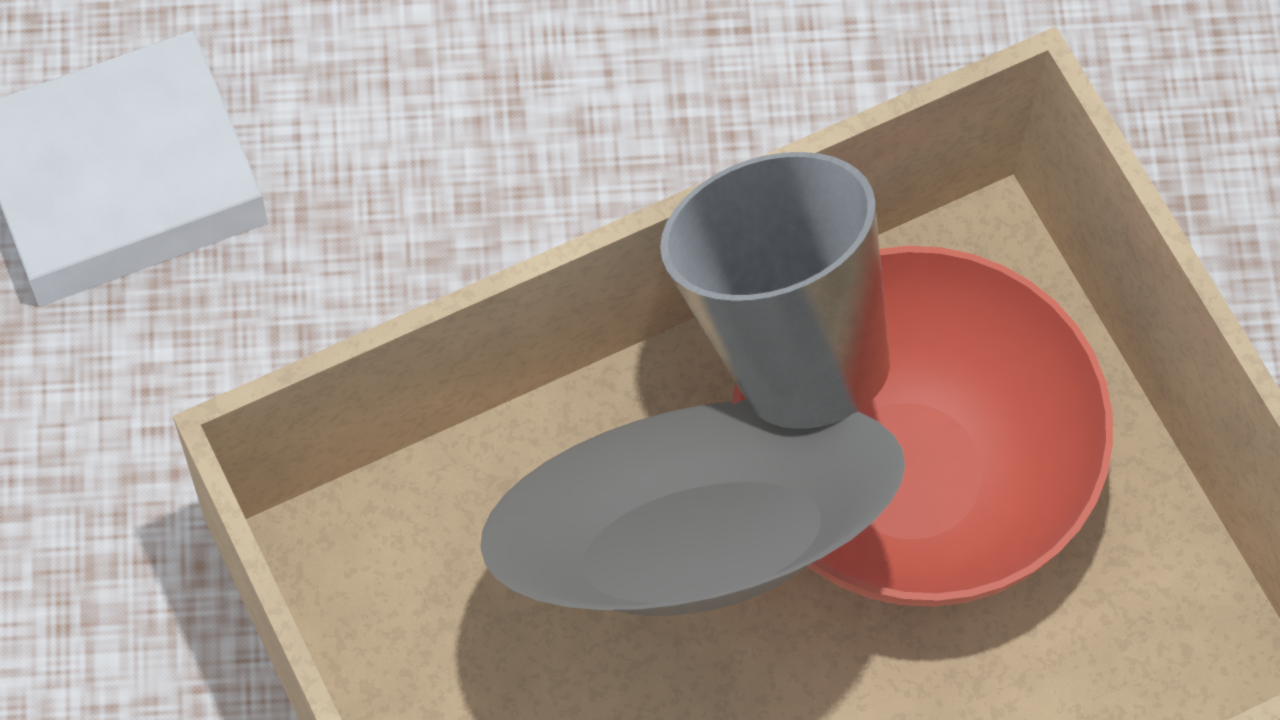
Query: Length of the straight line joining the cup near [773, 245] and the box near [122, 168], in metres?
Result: 0.3
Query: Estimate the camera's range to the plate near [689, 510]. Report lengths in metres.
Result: 1.3
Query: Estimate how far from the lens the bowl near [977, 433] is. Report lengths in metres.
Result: 1.4
